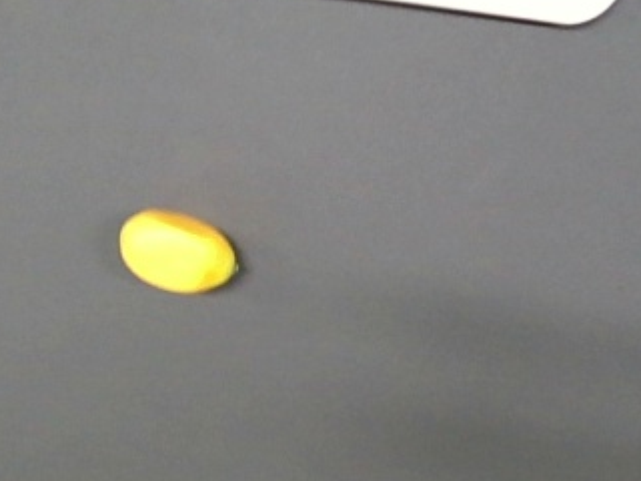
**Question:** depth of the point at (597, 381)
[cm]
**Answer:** It's roughly 59.2 cm from the lens.

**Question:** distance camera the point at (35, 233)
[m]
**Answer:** Looks like 0.616 m.

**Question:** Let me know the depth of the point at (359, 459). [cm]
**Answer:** Depth: 62.9 cm.

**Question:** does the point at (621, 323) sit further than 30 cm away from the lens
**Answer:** yes

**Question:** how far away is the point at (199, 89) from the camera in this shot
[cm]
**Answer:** It's 57.9 cm away.

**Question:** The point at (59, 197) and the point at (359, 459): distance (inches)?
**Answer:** Straight line: 12.3 in.

